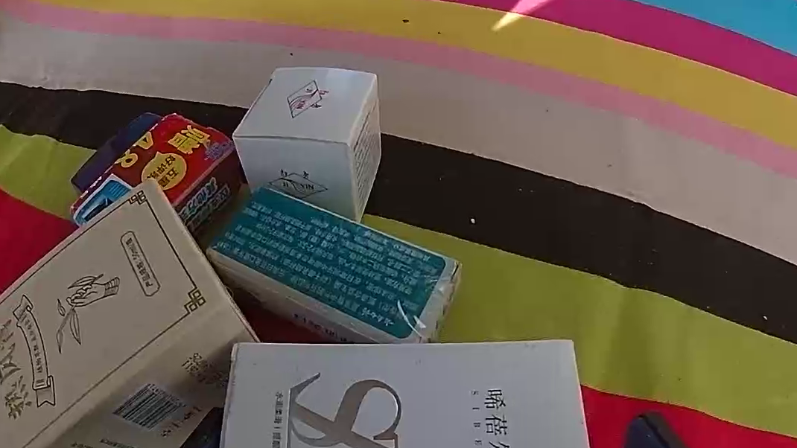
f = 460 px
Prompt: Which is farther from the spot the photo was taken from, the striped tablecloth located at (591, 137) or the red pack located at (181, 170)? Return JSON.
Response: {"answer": "striped tablecloth"}

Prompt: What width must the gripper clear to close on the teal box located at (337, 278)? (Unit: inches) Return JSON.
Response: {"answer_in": 1.3}

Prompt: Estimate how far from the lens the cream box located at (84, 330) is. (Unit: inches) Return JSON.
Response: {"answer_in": 3.3}

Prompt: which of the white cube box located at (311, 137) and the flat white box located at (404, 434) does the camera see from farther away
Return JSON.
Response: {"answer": "white cube box"}

